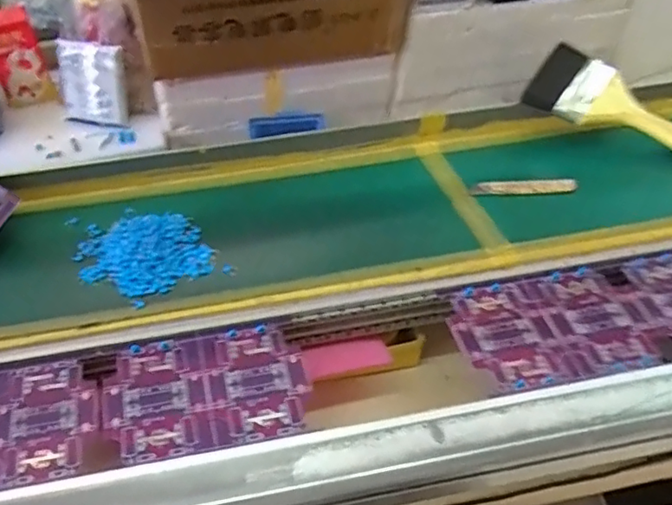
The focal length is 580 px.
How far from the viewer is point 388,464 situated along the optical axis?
0.404 m

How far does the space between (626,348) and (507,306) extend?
0.097 meters

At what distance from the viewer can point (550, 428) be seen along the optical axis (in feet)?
1.434

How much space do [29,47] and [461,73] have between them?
0.555 m

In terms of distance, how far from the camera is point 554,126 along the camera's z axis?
695 millimetres

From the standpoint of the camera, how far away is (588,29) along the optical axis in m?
0.844

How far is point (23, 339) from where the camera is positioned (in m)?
0.439

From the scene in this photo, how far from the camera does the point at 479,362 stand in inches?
19.17

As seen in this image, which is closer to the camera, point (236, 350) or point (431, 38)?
point (236, 350)

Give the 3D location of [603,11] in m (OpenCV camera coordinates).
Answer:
(0.337, -0.305, 0.842)

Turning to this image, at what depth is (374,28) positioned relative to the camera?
28.84 inches

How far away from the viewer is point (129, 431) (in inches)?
15.99

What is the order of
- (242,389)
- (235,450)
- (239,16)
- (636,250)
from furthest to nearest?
(239,16), (636,250), (242,389), (235,450)

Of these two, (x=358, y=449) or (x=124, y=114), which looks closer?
(x=358, y=449)

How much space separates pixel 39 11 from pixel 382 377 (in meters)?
0.658

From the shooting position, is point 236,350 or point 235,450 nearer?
point 235,450

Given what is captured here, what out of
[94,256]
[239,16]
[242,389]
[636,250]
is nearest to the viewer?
[242,389]

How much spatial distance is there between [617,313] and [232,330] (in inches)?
13.19

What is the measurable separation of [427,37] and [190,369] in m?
0.532

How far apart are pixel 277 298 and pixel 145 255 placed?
0.413 ft

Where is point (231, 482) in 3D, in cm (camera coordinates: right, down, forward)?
(-7.1, 15.8, 37.6)

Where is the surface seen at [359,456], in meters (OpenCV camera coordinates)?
(0.016, 0.145, 0.404)

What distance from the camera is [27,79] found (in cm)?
73.5
